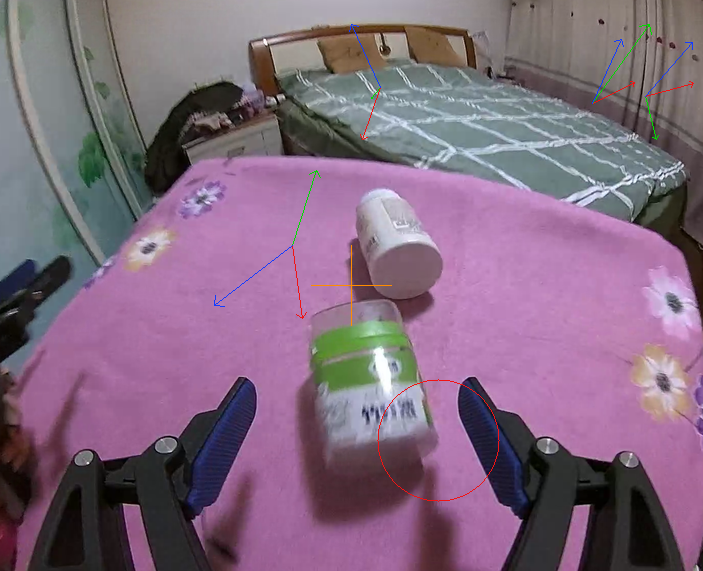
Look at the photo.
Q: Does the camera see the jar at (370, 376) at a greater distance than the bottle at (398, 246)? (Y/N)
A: N
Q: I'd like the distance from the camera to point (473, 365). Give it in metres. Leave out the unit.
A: 0.170
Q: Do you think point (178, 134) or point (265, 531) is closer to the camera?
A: point (265, 531)
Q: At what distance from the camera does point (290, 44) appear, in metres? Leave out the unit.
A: 1.651
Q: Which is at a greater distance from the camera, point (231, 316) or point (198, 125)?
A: point (198, 125)
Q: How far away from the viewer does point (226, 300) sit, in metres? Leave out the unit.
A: 0.230
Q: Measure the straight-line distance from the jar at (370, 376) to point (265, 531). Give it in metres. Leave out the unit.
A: 0.099
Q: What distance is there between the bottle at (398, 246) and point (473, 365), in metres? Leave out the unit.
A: 0.084
